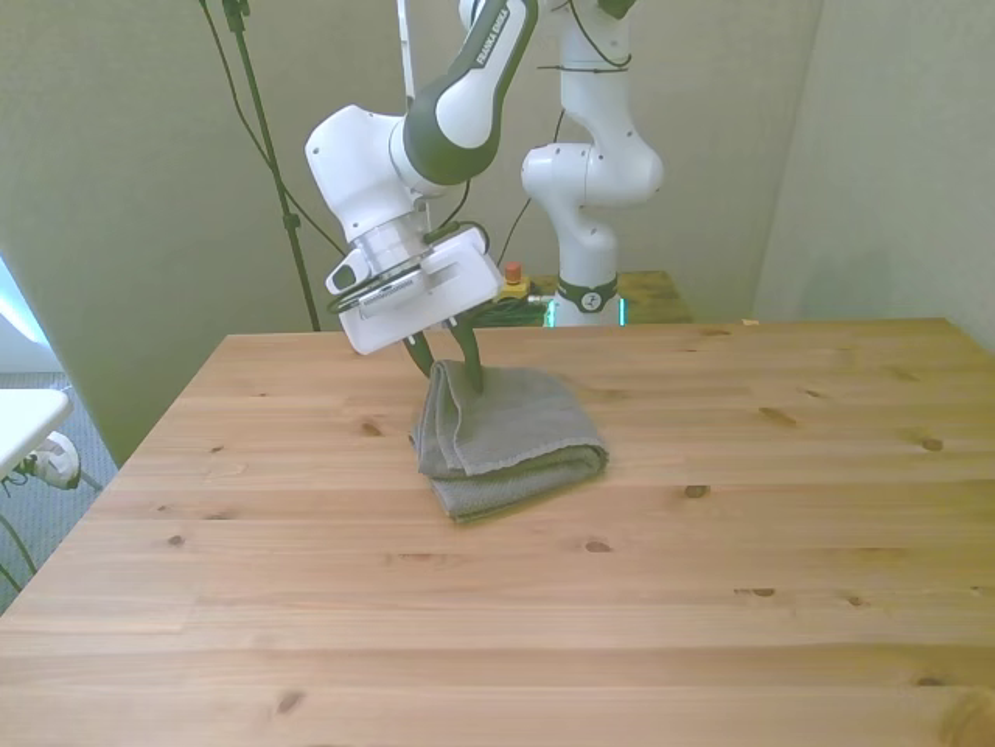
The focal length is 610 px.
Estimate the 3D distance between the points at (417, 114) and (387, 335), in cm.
25.2
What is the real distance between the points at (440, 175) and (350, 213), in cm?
11.3
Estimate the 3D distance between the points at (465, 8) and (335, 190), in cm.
27.8
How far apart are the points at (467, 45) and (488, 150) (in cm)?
11.1
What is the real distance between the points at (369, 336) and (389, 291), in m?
0.063
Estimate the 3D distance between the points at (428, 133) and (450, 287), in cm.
16.8
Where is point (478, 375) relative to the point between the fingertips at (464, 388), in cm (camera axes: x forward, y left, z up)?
-2.2, -1.8, 1.6
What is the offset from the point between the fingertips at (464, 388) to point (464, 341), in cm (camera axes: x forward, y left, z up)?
-3.4, -0.2, 5.6
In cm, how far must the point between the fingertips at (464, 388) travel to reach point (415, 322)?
10.3
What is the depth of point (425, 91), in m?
0.615
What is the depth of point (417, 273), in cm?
70.3
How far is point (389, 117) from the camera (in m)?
0.696
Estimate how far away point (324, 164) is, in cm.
65.4
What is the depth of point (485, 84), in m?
0.636
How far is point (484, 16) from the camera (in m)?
0.649
